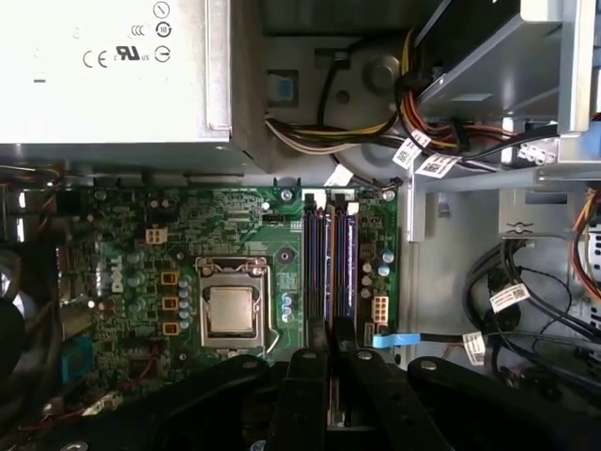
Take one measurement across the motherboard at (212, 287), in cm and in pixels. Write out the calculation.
True span ≈ 22.0 cm
Edge pixels: (94, 292), (396, 280)
Span in the image = √((396 − 94)² + (292 − 280)²) = 302 px
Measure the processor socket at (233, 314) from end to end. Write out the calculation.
True span ≈ 6.7 cm
Edge pixels: (233, 256), (233, 349)
Span in the image = 349 − 256 = 93 px
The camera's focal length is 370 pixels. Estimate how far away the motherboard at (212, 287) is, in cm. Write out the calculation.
Distance from the camera = focal length × true span / span in the image = 370 × 22.0 / 302 = 27.0 cm
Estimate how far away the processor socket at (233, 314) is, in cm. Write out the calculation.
Distance from the camera = focal length × true span / span in the image = 370 × 6.7 / 93 = 26.7 cm
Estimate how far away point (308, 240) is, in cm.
25.9
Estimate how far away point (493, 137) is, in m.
0.26
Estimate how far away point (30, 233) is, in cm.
22.6
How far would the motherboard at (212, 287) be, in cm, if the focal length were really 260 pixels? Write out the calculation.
Distance from the camera = focal length × true span / span in the image = 260 × 22.0 / 302 = 18.9 cm
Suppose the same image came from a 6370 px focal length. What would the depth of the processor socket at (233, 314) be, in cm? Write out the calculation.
Distance from the camera = focal length × true span / span in the image = 6370 × 6.7 / 93 = 458.9 cm
